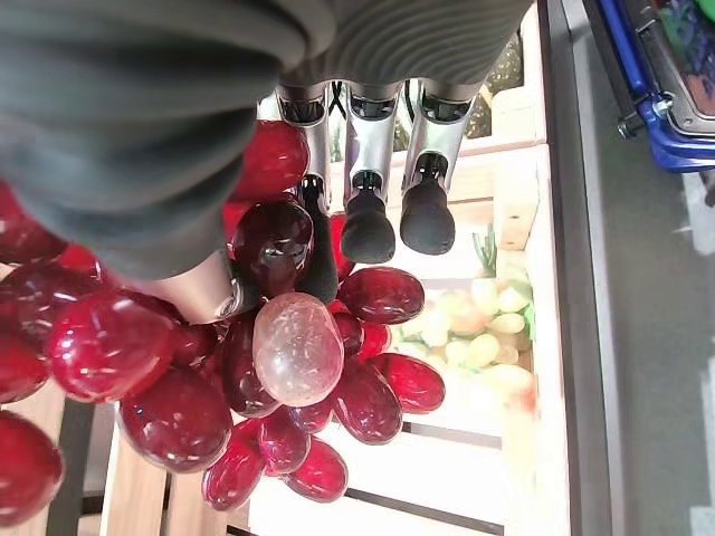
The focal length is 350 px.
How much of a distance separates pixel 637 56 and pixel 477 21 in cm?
31.6

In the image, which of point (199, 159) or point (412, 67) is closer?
point (199, 159)

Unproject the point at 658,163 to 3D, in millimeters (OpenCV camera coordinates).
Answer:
(251, -95, 278)

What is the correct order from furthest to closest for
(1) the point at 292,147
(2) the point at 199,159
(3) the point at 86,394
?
(1) the point at 292,147 → (3) the point at 86,394 → (2) the point at 199,159

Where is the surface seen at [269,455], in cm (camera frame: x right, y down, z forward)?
(-2.3, 5.8, 12.0)

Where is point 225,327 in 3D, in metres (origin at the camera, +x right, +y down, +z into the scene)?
(-0.032, 0.012, 0.100)

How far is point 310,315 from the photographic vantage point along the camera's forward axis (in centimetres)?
9.0

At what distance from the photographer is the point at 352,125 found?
13.0cm

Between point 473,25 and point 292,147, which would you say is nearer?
point 473,25

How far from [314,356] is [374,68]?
0.233ft

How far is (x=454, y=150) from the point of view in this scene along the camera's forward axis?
0.413ft

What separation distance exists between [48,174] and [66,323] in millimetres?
39

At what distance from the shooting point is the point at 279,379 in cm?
8.6

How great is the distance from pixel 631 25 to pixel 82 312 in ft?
1.366

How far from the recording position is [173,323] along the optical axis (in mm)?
87

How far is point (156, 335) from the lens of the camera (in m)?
0.083

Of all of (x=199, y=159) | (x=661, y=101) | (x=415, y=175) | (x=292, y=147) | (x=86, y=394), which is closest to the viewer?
(x=199, y=159)

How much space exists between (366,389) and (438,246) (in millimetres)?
51

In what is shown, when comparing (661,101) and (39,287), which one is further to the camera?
(661,101)

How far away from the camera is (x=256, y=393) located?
0.094 meters

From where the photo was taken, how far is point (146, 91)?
0.147 feet

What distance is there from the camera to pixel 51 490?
0.291ft

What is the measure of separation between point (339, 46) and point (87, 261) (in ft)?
0.253
